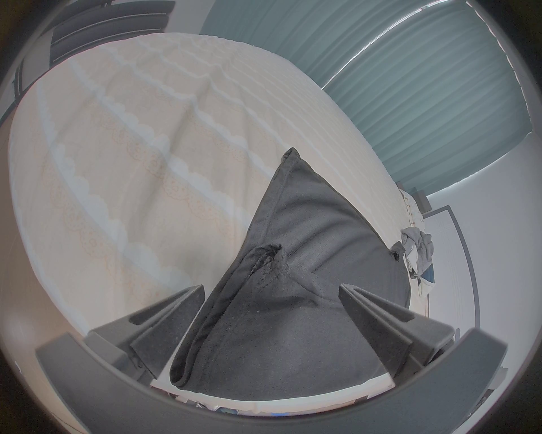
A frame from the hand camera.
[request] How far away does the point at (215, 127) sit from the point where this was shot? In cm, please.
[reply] 15.5 centimeters
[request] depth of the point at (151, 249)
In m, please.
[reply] 0.084 meters
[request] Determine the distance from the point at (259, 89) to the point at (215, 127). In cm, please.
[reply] 20.5 centimeters
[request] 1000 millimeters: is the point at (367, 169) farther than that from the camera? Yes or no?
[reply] no
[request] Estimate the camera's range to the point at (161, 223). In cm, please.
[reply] 9.5 centimeters
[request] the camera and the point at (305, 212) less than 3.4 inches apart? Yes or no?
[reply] no
